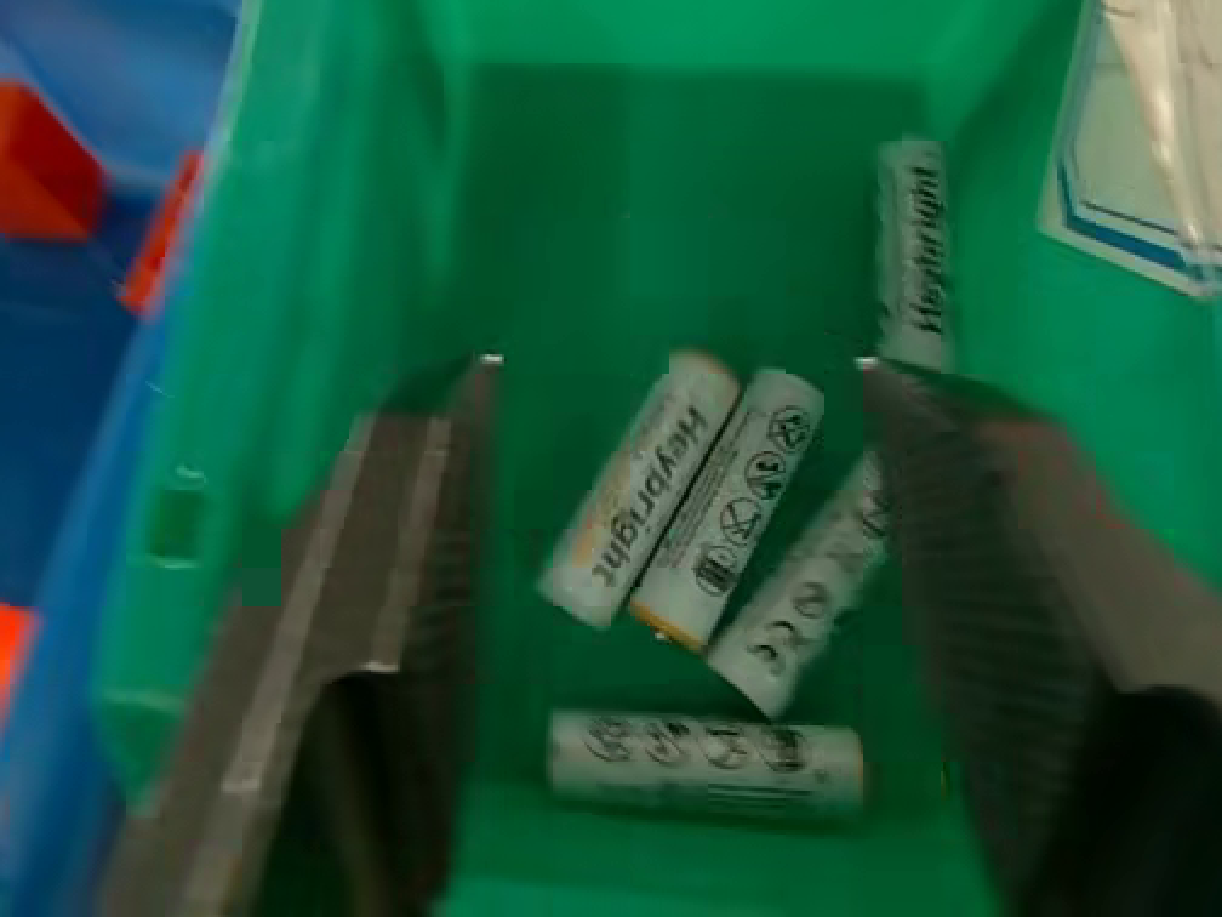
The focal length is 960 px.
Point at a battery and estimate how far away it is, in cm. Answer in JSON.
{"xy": [711, 539], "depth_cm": 16.7}
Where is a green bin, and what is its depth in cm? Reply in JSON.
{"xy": [529, 117], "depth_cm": 21.0}
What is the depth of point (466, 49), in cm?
21.0
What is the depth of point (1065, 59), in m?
0.15
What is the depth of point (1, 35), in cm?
18.5
